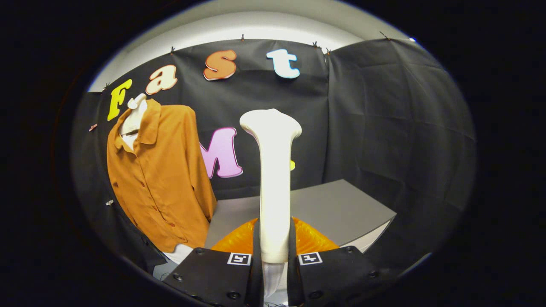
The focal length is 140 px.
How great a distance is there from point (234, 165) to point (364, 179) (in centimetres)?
81.3

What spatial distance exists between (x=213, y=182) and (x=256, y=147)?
35.4 centimetres

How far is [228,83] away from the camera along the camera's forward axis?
646 mm

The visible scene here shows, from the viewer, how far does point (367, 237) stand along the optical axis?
23.9cm

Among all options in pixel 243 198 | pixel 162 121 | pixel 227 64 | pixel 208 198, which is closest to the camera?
pixel 162 121

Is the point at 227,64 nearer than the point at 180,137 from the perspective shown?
No

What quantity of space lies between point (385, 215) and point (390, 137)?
0.529m

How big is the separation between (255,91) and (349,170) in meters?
0.840

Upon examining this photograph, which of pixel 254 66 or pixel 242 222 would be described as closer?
pixel 242 222

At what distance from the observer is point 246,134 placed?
76.1cm

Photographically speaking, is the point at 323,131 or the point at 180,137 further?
the point at 323,131

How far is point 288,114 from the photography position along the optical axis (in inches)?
32.05

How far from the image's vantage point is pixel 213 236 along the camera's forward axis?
0.946 ft

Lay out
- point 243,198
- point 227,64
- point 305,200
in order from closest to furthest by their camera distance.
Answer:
point 305,200 → point 243,198 → point 227,64

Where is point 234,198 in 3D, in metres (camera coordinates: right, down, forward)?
(-0.263, 0.284, 0.831)

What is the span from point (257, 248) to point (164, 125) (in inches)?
15.39

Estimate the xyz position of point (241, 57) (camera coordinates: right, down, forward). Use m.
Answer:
(-0.212, -0.708, 0.608)

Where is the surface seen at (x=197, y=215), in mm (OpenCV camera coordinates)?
(-225, 185, 322)

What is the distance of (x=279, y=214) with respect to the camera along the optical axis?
0.379 ft

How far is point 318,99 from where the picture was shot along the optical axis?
84.9 centimetres

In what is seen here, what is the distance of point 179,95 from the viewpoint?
56.3cm

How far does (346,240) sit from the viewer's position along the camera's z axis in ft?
0.792

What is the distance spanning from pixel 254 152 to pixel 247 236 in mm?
726
